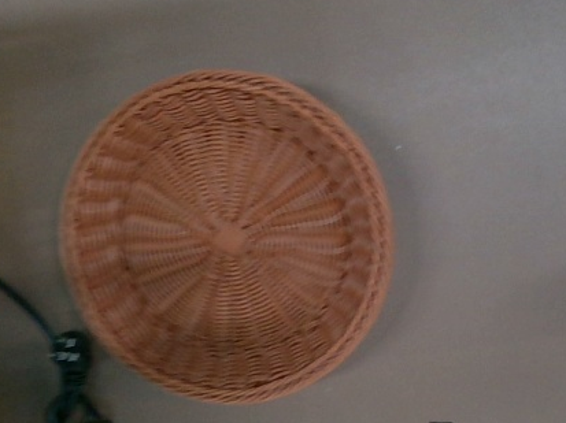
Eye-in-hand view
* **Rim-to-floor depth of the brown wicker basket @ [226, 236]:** 4.5 cm
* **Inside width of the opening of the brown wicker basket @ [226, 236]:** 27.3 cm
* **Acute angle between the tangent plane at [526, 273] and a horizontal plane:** 0°
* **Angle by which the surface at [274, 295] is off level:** 1°
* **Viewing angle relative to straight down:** 9°
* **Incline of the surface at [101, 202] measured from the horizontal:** 56°
